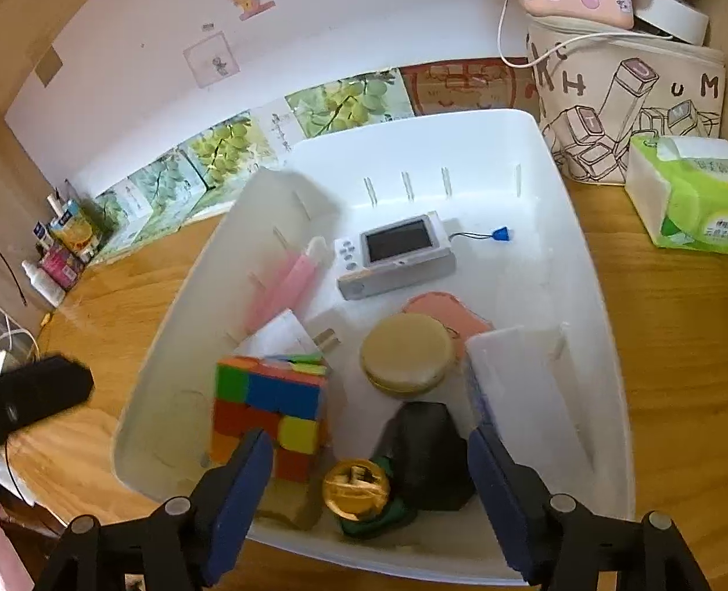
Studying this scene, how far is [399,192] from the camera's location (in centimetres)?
34.7

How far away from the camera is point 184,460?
0.632 ft

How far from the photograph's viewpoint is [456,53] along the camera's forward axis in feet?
1.149

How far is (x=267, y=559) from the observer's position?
17.3 centimetres

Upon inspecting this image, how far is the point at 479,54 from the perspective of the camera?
0.344 m

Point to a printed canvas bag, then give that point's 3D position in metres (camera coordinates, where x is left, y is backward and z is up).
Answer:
(634, 110), at (-0.238, -0.222, 0.178)

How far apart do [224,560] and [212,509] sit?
0.013 metres

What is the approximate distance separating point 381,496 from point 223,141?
541mm

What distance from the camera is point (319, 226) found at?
370 mm

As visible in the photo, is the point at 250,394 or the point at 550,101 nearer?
the point at 250,394

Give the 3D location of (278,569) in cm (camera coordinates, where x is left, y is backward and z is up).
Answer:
(5.4, -16.7, -16.4)

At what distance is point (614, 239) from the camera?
250 millimetres

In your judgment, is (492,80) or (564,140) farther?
(492,80)

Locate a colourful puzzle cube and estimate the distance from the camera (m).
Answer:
(268, 411), 0.163 m

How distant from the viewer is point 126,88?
417 millimetres

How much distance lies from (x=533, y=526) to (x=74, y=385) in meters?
0.156

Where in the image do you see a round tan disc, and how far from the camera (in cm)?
[407, 356], 19.6 cm

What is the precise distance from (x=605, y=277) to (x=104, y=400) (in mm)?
511

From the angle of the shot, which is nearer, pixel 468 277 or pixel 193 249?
pixel 468 277

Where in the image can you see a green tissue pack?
(709, 202)

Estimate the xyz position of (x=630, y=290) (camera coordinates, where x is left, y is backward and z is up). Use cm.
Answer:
(-20.0, -21.6, 1.0)

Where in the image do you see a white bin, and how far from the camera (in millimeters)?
(599, 301), 121 millimeters
